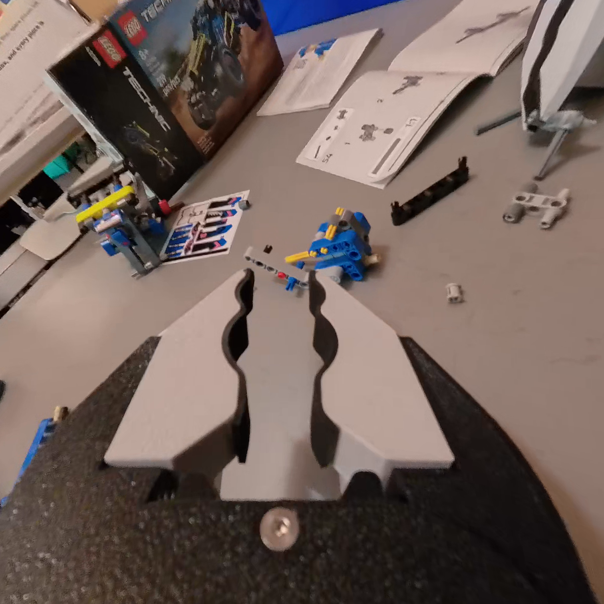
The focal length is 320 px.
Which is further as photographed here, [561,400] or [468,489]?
[561,400]

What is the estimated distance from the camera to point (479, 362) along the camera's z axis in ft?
0.501

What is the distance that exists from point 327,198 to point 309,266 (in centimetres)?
6.8

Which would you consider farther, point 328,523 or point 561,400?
point 561,400

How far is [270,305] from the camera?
0.218 m

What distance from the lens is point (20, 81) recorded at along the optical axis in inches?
12.15

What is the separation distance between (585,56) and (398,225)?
0.387 ft

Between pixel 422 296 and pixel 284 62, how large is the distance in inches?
17.09

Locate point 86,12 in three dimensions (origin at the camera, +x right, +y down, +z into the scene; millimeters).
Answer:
(-235, -311, 338)

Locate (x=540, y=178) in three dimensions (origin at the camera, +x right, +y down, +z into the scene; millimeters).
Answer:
(136, -70, 196)

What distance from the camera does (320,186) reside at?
10.61 inches

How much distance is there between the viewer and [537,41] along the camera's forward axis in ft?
0.706

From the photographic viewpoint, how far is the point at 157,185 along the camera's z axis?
13.21 inches

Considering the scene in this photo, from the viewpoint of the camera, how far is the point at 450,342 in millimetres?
162

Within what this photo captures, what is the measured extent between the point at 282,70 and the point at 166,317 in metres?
0.378

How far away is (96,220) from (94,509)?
26.6 centimetres

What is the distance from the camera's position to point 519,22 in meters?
0.284

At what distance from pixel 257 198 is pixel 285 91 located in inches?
7.22

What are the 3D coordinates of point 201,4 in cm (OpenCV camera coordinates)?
(-10.3, -29.7, 32.2)

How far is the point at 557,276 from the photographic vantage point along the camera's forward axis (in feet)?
0.532
